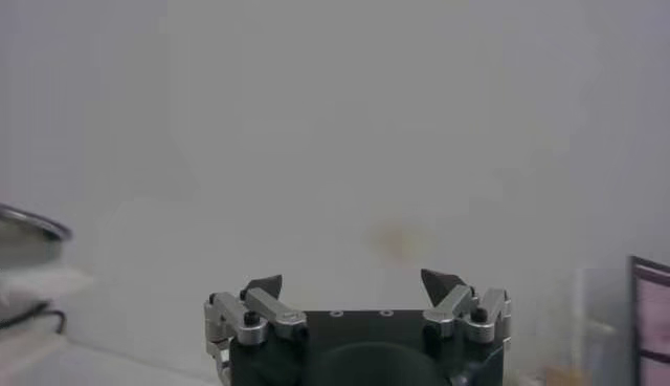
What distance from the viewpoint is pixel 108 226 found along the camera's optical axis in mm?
623

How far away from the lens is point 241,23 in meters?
0.65

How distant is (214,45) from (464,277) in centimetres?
64.5

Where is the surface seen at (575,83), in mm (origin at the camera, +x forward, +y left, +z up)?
(680, -473, 230)

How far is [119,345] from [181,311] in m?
0.12

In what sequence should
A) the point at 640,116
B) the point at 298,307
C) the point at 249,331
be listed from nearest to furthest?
the point at 249,331, the point at 298,307, the point at 640,116

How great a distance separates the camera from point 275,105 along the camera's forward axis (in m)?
0.64

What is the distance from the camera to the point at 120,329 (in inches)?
23.20

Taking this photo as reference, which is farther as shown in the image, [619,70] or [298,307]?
[619,70]

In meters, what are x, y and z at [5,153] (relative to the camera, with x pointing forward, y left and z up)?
(0.615, 0.597, 0.082)

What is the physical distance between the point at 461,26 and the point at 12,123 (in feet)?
2.80

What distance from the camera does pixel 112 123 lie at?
0.64 m

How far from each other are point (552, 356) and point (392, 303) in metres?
0.29

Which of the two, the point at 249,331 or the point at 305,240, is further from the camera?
the point at 305,240

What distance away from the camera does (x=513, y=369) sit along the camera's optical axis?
0.66m

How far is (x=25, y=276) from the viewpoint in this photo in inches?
11.09

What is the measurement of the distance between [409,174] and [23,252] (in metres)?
0.55

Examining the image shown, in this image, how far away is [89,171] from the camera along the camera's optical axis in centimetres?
63.0

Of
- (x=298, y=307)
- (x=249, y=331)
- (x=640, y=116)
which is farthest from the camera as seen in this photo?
(x=640, y=116)

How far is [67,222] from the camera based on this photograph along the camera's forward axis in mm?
616

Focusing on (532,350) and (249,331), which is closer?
(249,331)

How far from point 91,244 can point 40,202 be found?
0.398 ft

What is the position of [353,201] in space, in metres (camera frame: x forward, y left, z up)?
(0.642, -0.029, -0.005)
